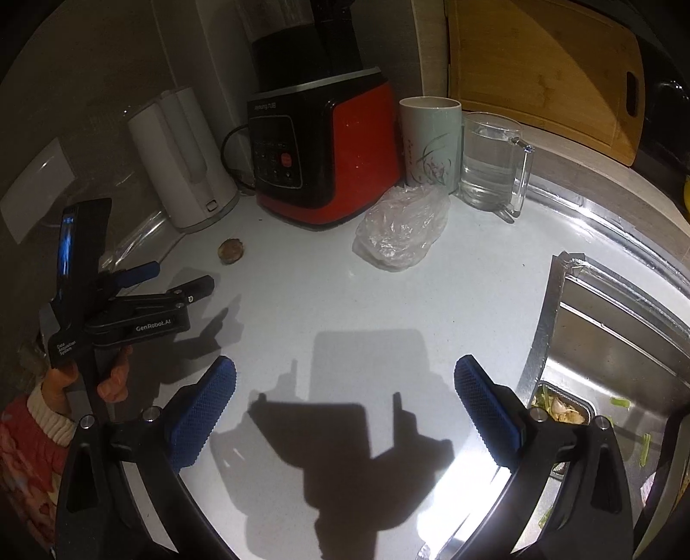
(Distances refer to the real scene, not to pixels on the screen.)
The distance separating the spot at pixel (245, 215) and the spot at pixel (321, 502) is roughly 17 inches.
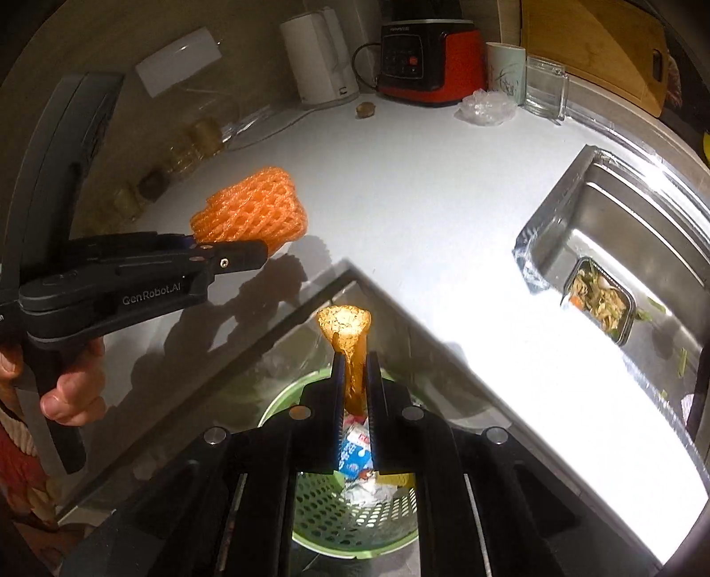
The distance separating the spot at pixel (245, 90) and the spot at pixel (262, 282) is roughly 24 inches.
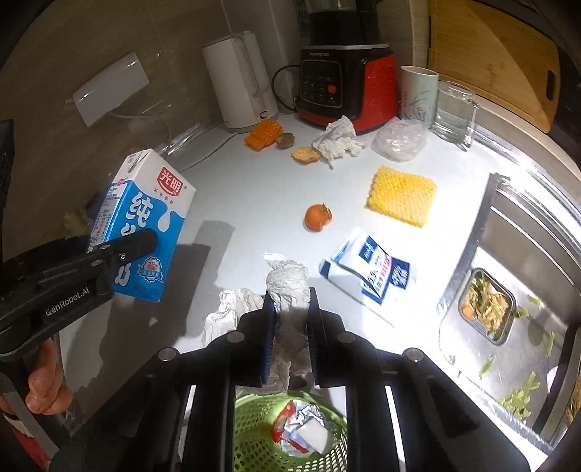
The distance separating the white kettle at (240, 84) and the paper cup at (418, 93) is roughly 15 inches.
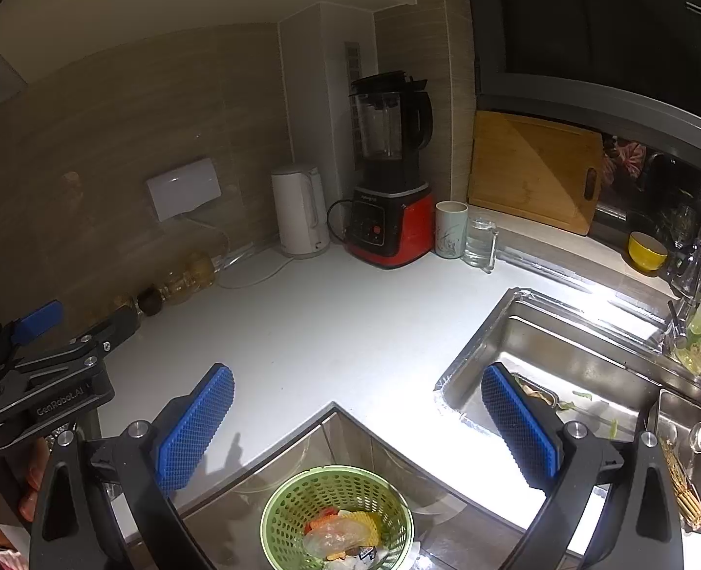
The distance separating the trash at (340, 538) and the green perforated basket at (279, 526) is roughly 6 inches.
